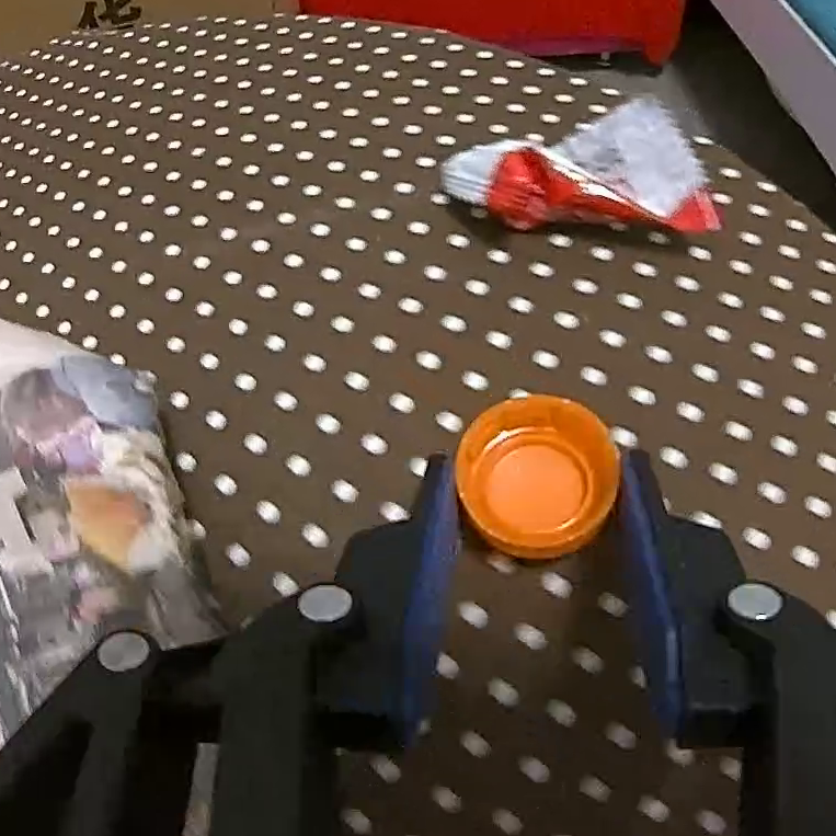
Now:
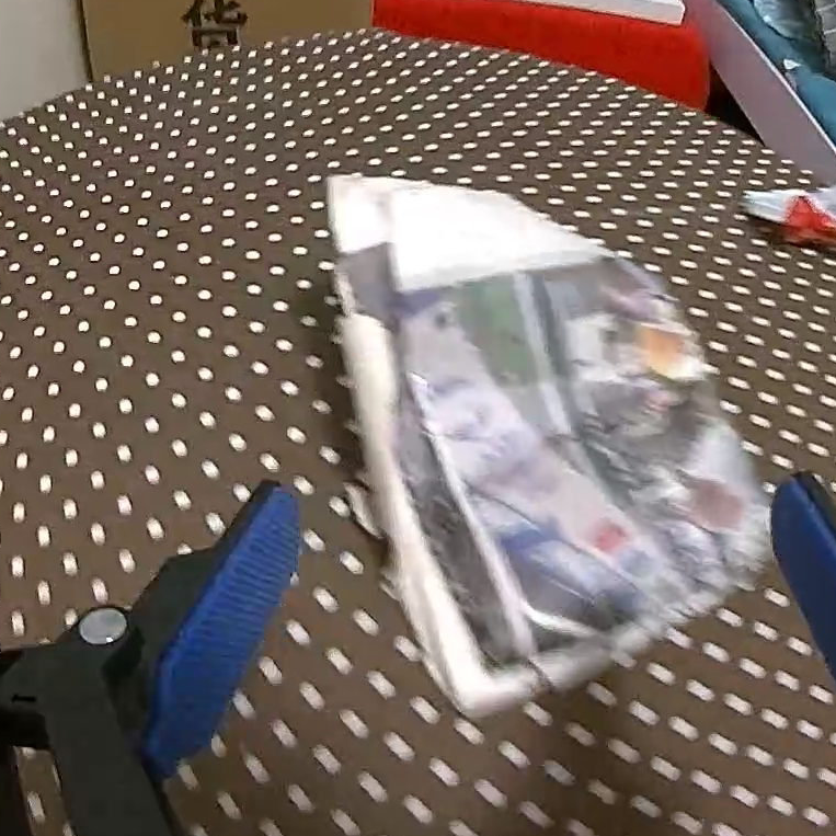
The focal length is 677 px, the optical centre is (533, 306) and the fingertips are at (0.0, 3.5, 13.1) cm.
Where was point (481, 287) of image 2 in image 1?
out of view
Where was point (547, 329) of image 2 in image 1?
out of view
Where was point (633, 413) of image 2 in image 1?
[57, 625]
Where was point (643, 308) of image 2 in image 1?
[75, 455]
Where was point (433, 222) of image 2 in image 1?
out of view
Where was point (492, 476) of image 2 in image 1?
out of view
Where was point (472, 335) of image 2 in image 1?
out of view
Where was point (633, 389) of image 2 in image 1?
[67, 583]
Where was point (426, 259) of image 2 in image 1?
out of view
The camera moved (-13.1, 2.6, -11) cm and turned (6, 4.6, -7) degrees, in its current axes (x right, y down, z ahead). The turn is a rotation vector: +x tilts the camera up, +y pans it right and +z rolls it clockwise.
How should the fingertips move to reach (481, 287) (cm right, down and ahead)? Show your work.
Match in image 1: out of view, so can't triangulate
Depth by eye ~ 18.4 cm
Right of the camera = (x - centre x) * depth / focal length = (481 - 533) * 18.4 / 677 = -1.4 cm
Down from the camera = (y - centre y) * depth / focal length = (287 - 306) * 18.4 / 677 = -0.5 cm
Offset = (right, down, depth) - fingertips = (-1.4, -0.5, 18.4) - (0.0, 3.5, 13.1) = (-1.4, -4.0, 5.3) cm
Between the fingers? no
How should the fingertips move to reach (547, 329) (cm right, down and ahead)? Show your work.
Match in image 1: out of view, so can't triangulate
Depth by eye ~ 18.8 cm
Right of the camera = (x - centre x) * depth / focal length = (547 - 533) * 18.8 / 677 = 0.4 cm
Down from the camera = (y - centre y) * depth / focal length = (329 - 306) * 18.8 / 677 = 0.6 cm
Offset = (right, down, depth) - fingertips = (0.4, 0.6, 18.8) - (0.0, 3.5, 13.1) = (0.4, -2.9, 5.7) cm
Between the fingers? no
